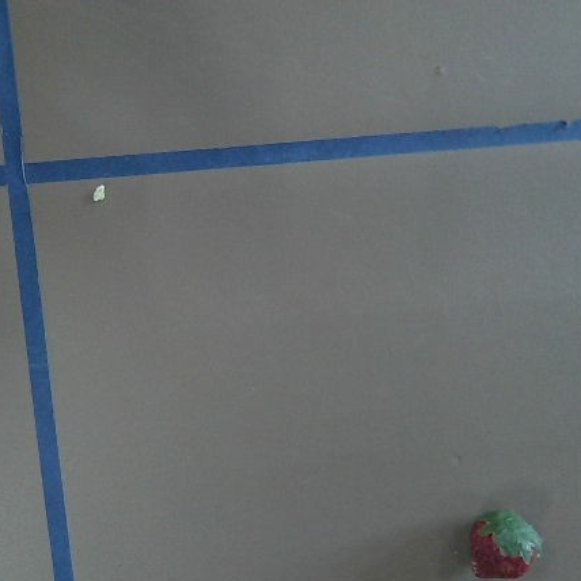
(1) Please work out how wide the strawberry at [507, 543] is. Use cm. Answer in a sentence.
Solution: I'd say 3 centimeters.
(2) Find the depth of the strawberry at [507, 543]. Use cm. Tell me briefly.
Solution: Close to 30 centimeters.
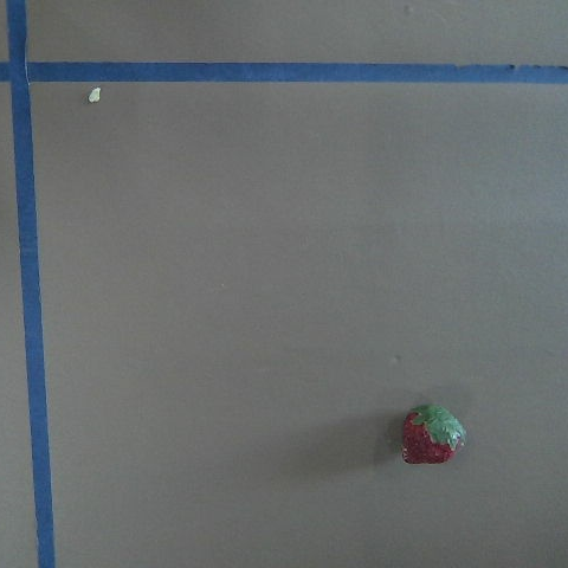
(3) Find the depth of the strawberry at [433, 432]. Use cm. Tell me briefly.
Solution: Close to 30 centimeters.
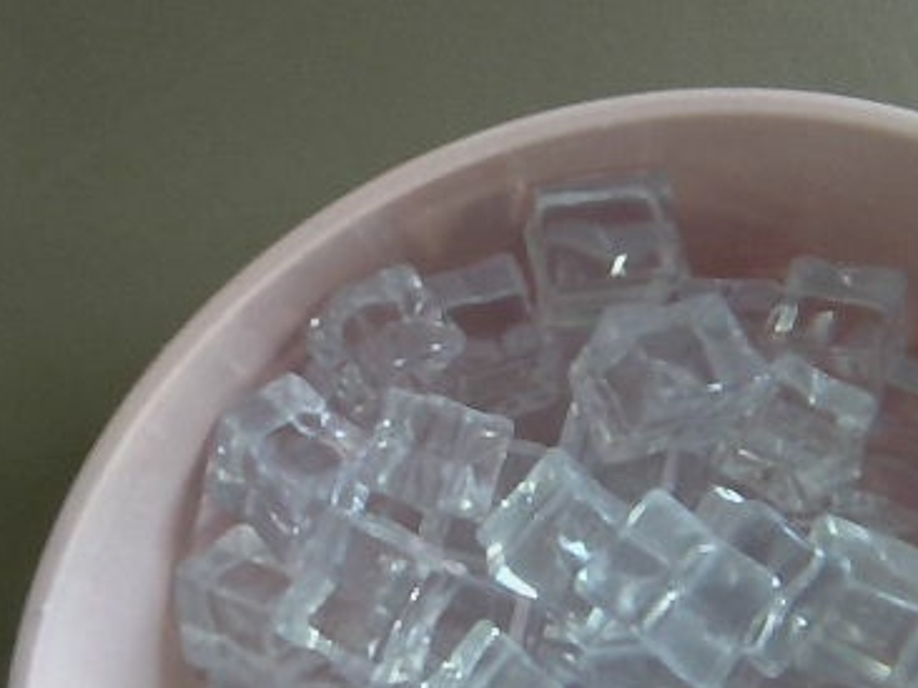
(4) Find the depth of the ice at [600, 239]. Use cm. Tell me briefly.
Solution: Close to 19 centimeters.
